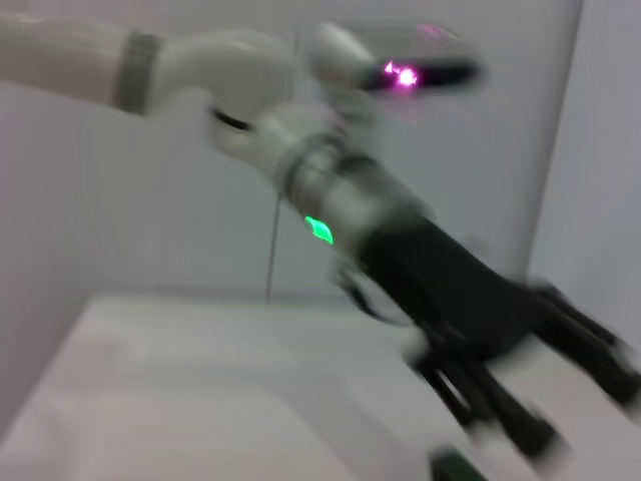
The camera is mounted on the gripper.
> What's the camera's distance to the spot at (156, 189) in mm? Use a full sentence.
Along the camera's viewing axis, the spot at (156, 189) is 757 millimeters out.
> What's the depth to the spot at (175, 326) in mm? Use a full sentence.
The distance between the camera and the spot at (175, 326) comes out to 733 millimeters.
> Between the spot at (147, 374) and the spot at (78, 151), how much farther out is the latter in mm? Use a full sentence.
The additional distance from the camera to the spot at (78, 151), beyond the spot at (147, 374), is 117 millimeters.
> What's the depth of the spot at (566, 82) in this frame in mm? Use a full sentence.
The spot at (566, 82) sits 810 millimeters from the camera.
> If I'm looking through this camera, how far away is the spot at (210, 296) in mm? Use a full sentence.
From where the picture was taken, the spot at (210, 296) is about 818 millimeters away.
